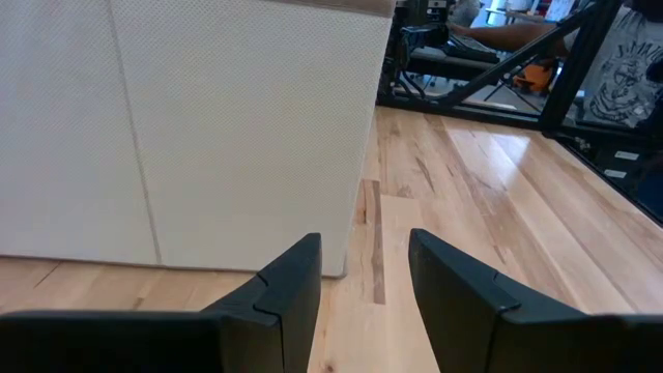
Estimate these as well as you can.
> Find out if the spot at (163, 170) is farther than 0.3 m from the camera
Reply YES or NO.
NO
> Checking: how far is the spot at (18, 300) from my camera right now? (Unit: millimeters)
Close to 217 mm.
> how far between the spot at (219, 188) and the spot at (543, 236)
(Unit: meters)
Estimated: 0.338 m.
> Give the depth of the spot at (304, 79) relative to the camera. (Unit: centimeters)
18.8 cm from the camera.
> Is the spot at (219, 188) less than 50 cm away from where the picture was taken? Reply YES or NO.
YES
